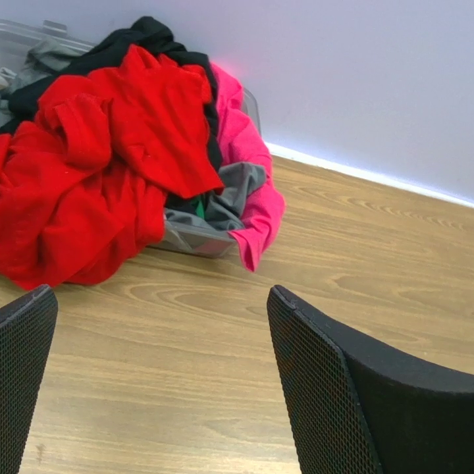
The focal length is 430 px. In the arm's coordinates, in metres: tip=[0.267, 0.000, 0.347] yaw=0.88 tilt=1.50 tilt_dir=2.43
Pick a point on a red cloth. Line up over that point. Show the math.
Red cloth: at (51, 212)
Going straight down, the gripper lands at: (77, 459)
Gap right in the image ≈ -0.062 m
Gap up in the image ≈ 0.196 m
Image right, in the arm's axes = (cos(yaw), sin(yaw)) = (cos(0.88), sin(0.88)) = (0.637, 0.771)
Image up, in the arm's axes = (-sin(yaw), cos(yaw)) = (-0.771, 0.637)
Move = gap right * image right + gap up * image up = -0.062 * (0.637, 0.771) + 0.196 * (-0.771, 0.637) = (-0.191, 0.077) m
Goal = tip + move = (0.267, 0.000) + (-0.191, 0.077) = (0.076, 0.077) m
Distance to move = sqrt((-0.191)^2 + 0.077^2) = 0.206 m
Lined up before the move (within 0.02 m)? 0.206 >= 0.02, so no
